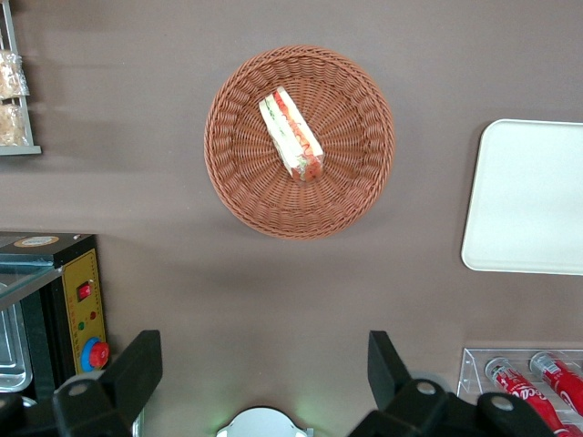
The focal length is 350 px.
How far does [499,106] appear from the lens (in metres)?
0.578

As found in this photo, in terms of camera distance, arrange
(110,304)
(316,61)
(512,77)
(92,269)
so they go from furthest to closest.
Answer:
(110,304)
(92,269)
(512,77)
(316,61)

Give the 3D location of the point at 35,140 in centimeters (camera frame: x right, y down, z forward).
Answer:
(-43.7, -14.0, 59.5)

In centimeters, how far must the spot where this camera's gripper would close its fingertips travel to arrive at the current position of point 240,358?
58.1

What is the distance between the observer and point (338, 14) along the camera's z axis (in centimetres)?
54.6

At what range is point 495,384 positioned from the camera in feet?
2.260

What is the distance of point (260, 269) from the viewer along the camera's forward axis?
65.0cm

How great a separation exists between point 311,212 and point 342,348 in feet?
0.928

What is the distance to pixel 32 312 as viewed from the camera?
1.716 ft

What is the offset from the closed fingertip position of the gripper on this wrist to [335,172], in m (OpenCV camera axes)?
(0.082, -0.138, 0.433)

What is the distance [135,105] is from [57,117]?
0.438 feet

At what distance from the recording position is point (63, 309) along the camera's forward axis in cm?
54.5

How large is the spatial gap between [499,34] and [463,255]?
0.367 meters

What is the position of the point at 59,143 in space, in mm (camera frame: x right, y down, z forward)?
(-398, -136, 596)

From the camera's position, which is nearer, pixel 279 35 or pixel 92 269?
pixel 279 35

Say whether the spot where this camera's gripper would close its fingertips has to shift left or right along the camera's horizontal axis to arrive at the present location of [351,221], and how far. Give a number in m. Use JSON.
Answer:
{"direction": "right", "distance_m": 0.105}

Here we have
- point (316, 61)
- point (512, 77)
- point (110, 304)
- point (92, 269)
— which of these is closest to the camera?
point (316, 61)

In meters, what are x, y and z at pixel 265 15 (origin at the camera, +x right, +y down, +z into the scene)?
(-0.044, -0.325, 0.547)

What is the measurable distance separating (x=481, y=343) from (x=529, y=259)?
0.187 metres

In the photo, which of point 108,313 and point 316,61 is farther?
point 108,313

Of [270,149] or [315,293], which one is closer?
[270,149]

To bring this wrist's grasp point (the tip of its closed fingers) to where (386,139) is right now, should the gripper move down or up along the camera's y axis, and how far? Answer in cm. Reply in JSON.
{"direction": "up", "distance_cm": 18.1}

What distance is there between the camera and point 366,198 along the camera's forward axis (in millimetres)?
568

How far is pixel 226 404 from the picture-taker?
0.722 meters

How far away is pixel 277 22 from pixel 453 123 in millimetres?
328

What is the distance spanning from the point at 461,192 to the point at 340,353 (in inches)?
14.86

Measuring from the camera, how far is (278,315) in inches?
26.48
